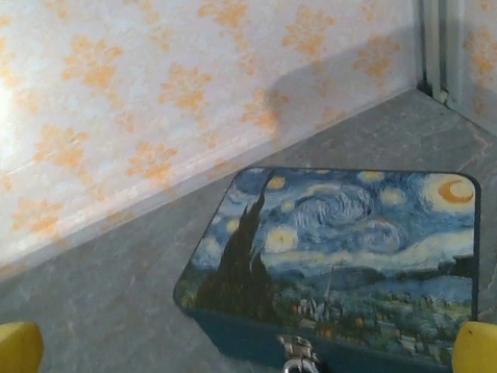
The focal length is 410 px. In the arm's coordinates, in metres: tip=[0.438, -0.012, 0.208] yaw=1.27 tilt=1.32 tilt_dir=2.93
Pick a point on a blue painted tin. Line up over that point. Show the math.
Blue painted tin: pixel (339, 255)
Where the gripper would land: below the image
Offset right in the image: about 0.016 m
Offset up in the image: about 0.110 m
Image right, in the arm's axes = (cos(yaw), sin(yaw)) = (cos(1.27), sin(1.27)) = (0.296, 0.955)
Image up, in the arm's axes = (-sin(yaw), cos(yaw)) = (-0.955, 0.296)
Move = offset right * image right + offset up * image up = 0.016 * (0.296, 0.955) + 0.110 * (-0.955, 0.296) = (-0.100, 0.048) m
Target = tip + move = (0.438, -0.012) + (-0.100, 0.048) = (0.338, 0.036) m
Length of the move = sqrt((-0.100)^2 + 0.048^2) = 0.111 m
Lined up to begin with (within 0.02 m)? 0.111 >= 0.02, so no
